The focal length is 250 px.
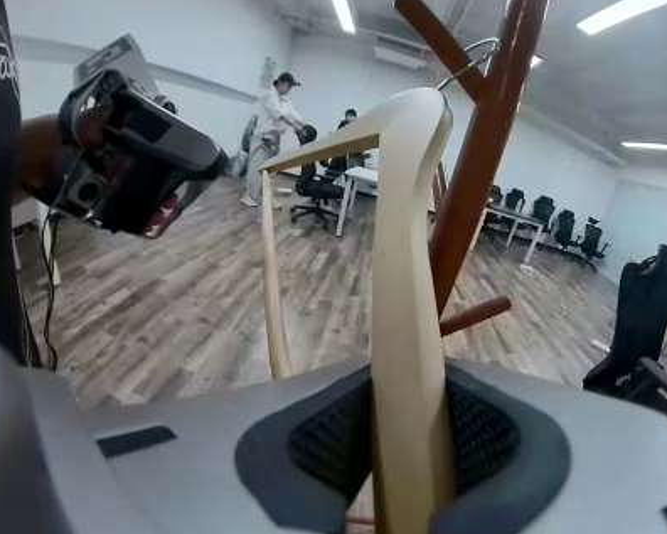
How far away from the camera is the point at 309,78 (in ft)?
13.808

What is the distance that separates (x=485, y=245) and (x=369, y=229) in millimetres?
2074

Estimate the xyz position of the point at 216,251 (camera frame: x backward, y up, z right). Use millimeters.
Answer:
(-2091, 104, -947)

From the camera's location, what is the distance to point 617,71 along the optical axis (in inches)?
56.55

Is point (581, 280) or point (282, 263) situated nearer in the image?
point (282, 263)

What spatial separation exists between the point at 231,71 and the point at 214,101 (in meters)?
0.517

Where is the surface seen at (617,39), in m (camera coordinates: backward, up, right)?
(-1.000, 2.663, 3.118)

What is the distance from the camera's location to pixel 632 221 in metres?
2.724

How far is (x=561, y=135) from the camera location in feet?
10.898

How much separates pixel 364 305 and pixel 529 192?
182.90 inches

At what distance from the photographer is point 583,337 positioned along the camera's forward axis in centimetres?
163.6

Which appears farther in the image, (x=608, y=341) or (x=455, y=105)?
(x=455, y=105)

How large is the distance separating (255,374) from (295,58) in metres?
5.338

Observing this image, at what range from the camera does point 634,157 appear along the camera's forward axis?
2.613 m

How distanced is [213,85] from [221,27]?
76.1 centimetres

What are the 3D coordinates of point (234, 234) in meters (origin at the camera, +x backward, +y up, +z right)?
(-2.428, 0.280, -0.927)

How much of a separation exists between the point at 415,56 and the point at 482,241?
3.452m

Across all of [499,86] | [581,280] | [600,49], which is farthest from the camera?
[581,280]

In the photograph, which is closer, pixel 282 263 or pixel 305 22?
pixel 282 263

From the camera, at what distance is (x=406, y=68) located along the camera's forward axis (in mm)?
3706

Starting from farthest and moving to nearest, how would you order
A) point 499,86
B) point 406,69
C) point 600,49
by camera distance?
point 406,69, point 600,49, point 499,86

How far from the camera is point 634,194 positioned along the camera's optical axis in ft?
8.813

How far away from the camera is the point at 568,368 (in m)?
1.312
